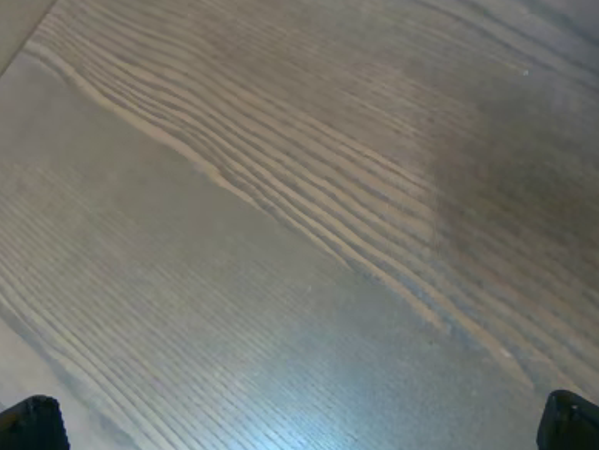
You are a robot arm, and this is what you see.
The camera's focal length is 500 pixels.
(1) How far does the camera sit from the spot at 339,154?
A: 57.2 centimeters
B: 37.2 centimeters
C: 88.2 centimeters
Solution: B
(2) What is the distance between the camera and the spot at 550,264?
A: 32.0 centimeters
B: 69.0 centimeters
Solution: A
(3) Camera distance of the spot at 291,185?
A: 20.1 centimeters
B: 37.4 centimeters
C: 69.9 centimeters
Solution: B
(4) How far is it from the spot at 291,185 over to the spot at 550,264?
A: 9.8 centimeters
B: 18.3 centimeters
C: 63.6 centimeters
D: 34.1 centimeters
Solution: B
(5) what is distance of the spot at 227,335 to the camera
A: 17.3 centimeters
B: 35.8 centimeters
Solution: B
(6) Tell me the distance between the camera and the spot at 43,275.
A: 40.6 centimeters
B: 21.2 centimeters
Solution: A
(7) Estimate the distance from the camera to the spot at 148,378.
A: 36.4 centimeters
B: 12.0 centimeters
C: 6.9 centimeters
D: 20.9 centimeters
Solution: A
